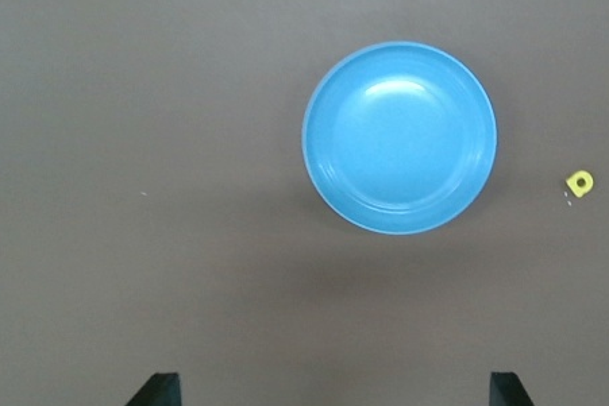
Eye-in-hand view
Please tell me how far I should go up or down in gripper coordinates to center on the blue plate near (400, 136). 80 millimetres up.
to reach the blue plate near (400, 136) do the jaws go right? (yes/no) Yes.
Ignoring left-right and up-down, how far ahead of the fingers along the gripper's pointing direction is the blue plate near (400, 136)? 395 millimetres.
